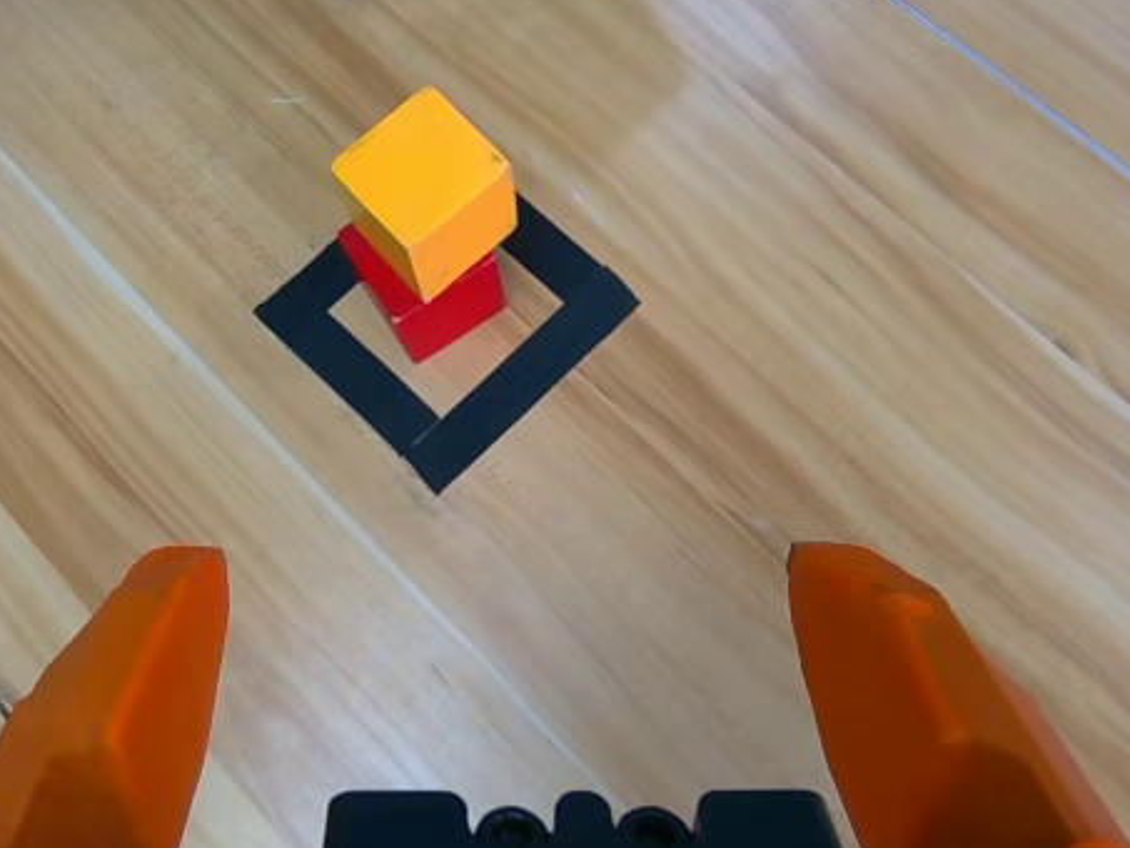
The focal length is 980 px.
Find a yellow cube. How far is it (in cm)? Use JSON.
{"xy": [430, 185], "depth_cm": 28.5}
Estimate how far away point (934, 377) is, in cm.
33.8
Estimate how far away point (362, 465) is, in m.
0.35
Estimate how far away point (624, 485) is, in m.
0.34
